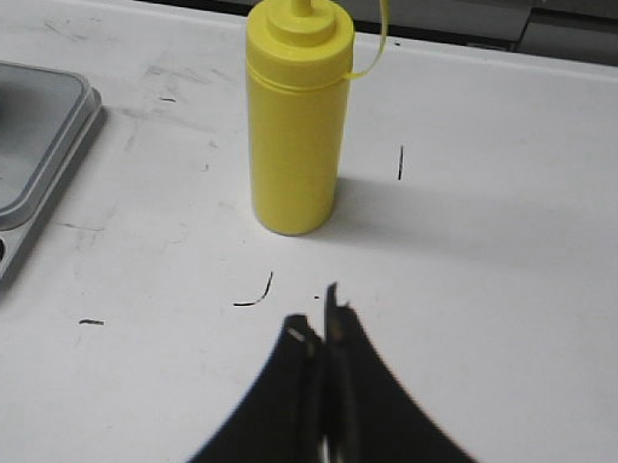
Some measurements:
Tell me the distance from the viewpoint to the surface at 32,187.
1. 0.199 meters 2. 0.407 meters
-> 2. 0.407 meters
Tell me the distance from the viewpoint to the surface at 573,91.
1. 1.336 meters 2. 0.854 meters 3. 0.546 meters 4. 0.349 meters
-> 3. 0.546 meters
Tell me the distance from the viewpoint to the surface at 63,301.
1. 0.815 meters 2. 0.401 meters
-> 2. 0.401 meters
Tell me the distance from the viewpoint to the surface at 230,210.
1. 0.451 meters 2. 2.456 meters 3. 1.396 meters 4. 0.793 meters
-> 1. 0.451 meters
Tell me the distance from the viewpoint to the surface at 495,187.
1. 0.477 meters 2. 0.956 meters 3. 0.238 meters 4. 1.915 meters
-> 1. 0.477 meters
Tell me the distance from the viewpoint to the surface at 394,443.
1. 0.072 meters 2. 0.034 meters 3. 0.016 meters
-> 1. 0.072 meters
